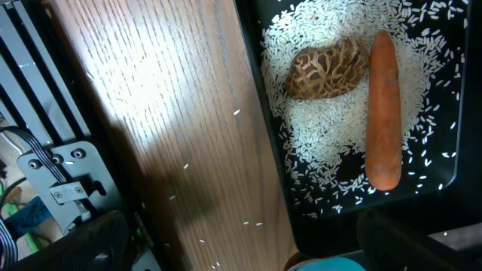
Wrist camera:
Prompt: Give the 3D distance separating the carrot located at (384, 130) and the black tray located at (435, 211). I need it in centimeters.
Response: The segment joining the carrot located at (384, 130) and the black tray located at (435, 211) has a length of 11.9 cm.

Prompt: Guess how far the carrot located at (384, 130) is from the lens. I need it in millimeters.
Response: From the viewpoint of this photo, the carrot located at (384, 130) is 194 mm away.

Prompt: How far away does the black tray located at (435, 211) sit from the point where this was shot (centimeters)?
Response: The camera sees the black tray located at (435, 211) at a depth of 23.9 cm.

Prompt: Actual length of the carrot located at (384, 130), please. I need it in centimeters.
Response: The object referred to as the carrot located at (384, 130) is roughly 13.1 cm long.

